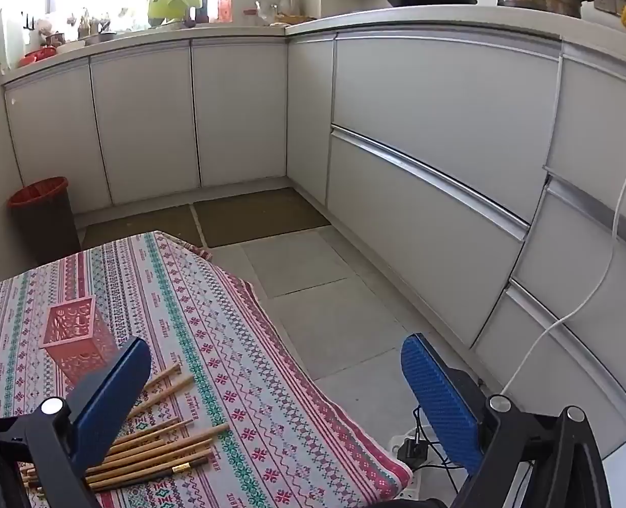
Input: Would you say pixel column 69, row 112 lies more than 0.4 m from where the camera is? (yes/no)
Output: yes
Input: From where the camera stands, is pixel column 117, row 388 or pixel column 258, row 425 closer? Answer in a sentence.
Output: Checking pixel column 117, row 388 against pixel column 258, row 425, the one with less depth is pixel column 117, row 388.
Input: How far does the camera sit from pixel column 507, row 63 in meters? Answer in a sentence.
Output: Judging by eye, pixel column 507, row 63 is 0.391 m from the camera.
